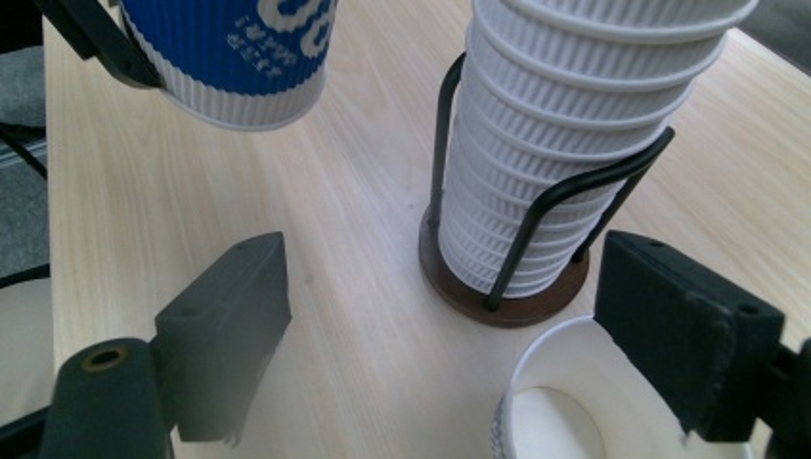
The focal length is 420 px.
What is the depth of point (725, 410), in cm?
6.7
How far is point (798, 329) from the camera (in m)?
0.247
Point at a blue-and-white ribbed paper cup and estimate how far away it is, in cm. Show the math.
Position in the image: (234, 52)
Opposite edges: (155, 65), (324, 65)
Size in the image = 324 - 155 = 169 px
Actual size: about 5.8 cm
Distance from the camera = focal length * actual size / size in the image = 420 * 5.8 / 169 = 14.4 cm
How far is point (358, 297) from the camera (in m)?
0.257
